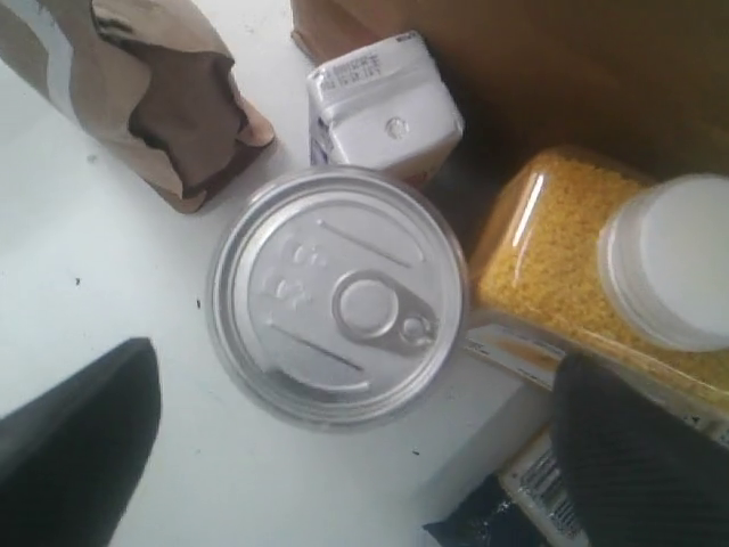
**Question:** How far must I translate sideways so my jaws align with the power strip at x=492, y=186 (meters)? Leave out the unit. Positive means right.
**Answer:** Not in frame

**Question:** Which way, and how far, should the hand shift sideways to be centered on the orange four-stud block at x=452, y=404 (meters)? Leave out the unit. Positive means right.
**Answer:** Not in frame

